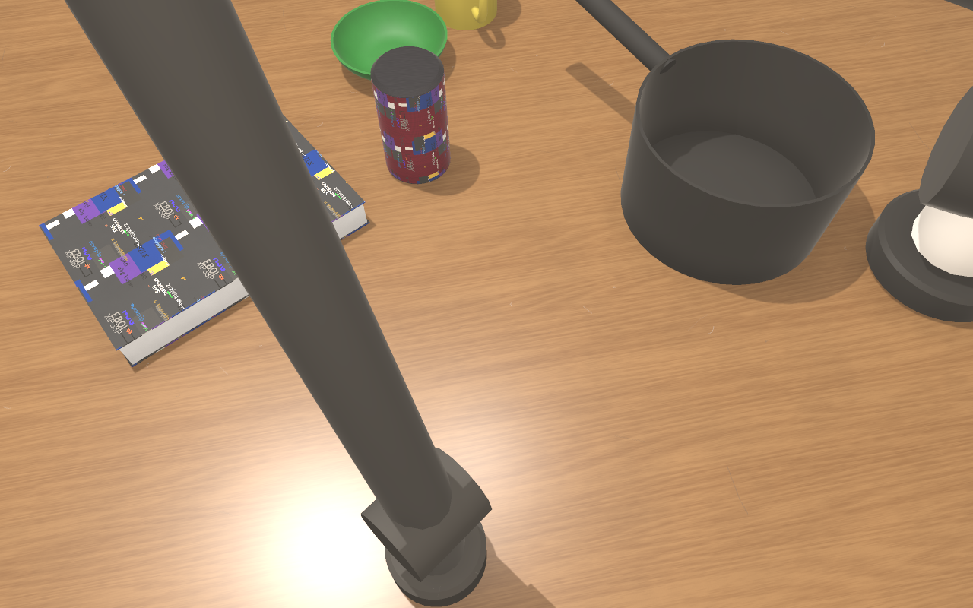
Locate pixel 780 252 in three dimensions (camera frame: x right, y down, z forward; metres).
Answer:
(0.254, -0.044, 0.647)

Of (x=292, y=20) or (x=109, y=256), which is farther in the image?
(x=292, y=20)

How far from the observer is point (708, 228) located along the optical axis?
62.7cm

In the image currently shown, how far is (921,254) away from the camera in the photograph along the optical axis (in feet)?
2.161

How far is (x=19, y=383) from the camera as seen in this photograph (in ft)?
2.101

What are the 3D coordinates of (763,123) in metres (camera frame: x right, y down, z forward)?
(0.280, -0.182, 0.755)

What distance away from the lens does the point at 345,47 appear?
842 millimetres

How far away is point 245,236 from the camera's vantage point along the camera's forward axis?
264 mm

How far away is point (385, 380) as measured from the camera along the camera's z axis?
13.63 inches

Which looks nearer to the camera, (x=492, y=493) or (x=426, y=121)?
(x=492, y=493)

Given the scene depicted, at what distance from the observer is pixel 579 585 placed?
21.57 inches

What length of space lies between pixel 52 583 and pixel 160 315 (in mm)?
219

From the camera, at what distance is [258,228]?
0.262 metres

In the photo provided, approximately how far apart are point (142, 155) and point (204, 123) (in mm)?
620

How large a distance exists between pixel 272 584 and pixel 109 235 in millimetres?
355

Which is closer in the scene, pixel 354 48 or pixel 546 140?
pixel 546 140

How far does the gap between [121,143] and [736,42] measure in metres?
0.628
